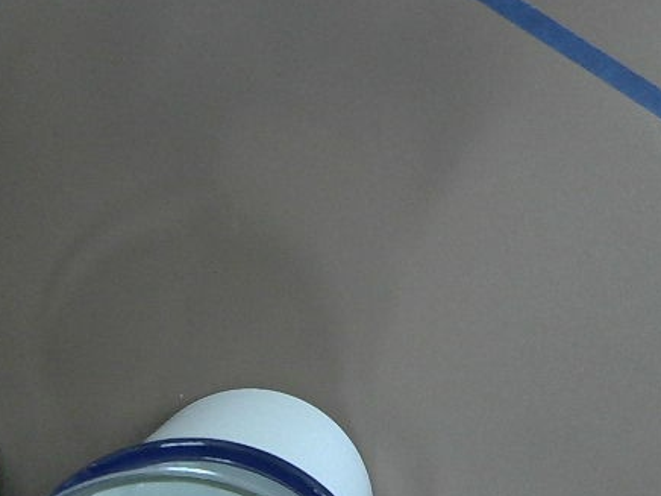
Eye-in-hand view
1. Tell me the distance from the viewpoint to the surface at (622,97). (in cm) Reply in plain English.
The surface at (622,97) sits 27.8 centimeters from the camera.
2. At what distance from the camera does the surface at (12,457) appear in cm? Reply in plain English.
The z-distance from the camera to the surface at (12,457) is 29.5 centimeters.
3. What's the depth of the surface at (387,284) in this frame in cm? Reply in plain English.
Looking through the camera, the surface at (387,284) is about 28.5 centimeters away.
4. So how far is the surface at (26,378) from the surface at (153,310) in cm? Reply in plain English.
Between the surface at (26,378) and the surface at (153,310), the distance is 6.0 centimeters.
